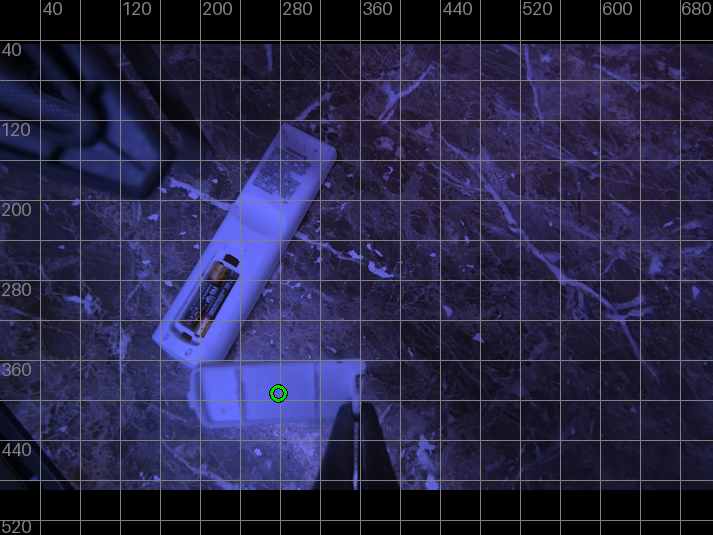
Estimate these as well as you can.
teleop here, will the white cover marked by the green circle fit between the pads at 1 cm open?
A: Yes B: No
B
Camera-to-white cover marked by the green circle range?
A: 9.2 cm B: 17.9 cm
A
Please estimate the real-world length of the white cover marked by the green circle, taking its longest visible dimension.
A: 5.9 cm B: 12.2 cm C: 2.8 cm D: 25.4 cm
A
